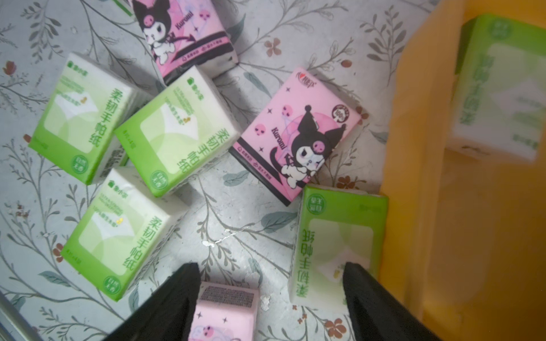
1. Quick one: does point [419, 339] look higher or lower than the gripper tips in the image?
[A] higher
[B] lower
B
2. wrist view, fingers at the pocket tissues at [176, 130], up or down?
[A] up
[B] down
A
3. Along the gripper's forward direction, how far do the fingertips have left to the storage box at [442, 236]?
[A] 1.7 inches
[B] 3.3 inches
A
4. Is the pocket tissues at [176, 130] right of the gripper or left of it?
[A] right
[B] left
B
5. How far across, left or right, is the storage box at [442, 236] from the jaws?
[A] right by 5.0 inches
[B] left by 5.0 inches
A
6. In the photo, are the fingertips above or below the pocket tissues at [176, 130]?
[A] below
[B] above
A
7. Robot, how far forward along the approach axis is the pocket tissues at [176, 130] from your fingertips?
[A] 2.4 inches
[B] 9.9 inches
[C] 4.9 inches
A
